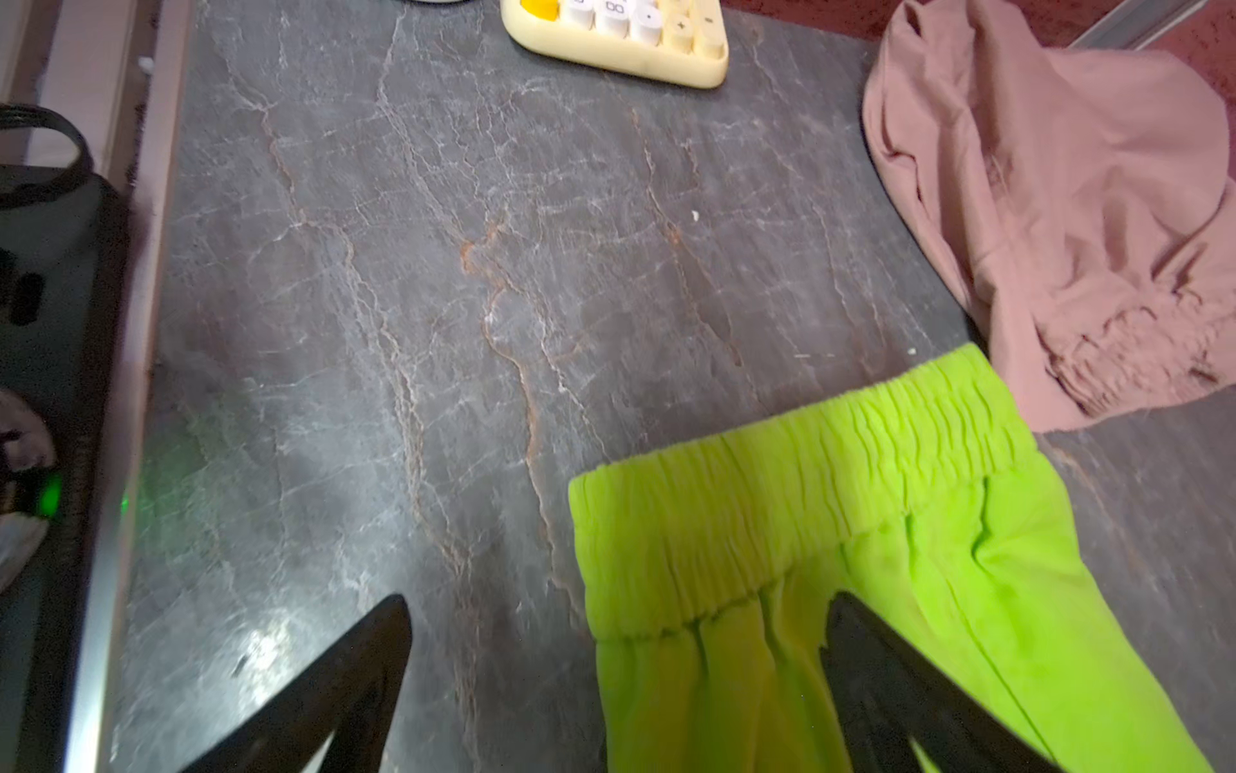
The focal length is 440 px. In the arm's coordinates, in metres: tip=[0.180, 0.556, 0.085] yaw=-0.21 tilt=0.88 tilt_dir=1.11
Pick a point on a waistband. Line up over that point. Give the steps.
Waistband: at (802, 482)
Where the gripper would land: (551, 599)
Error right in the image ≈ 0.079 m
Error up in the image ≈ 0.035 m
Image right, in the arm's axes = (cos(yaw), sin(yaw)) = (cos(-0.21), sin(-0.21)) = (0.978, -0.208)
Image up, in the arm's axes = (-sin(yaw), cos(yaw)) = (0.208, 0.978)
Move = error right * image right + error up * image up = 0.079 * (0.978, -0.208) + 0.035 * (0.208, 0.978) = (0.085, 0.018) m
Target = tip + move = (0.180, 0.556) + (0.085, 0.018) = (0.265, 0.574) m
Distance to move = sqrt(0.085^2 + 0.018^2) = 0.087 m
Lined up to begin with (within 0.02 m)? 0.087 >= 0.02, so no
